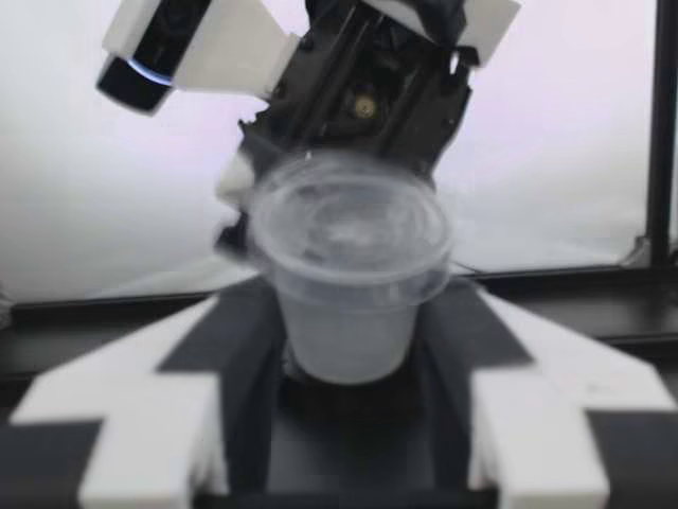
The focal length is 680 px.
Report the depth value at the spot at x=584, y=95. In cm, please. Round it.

79cm

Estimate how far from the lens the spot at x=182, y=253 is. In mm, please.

889mm

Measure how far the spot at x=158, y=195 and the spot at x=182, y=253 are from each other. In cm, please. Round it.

8cm

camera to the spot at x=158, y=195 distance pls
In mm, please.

856mm

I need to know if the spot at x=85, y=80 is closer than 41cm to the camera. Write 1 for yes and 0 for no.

0

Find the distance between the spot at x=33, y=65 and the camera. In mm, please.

765mm

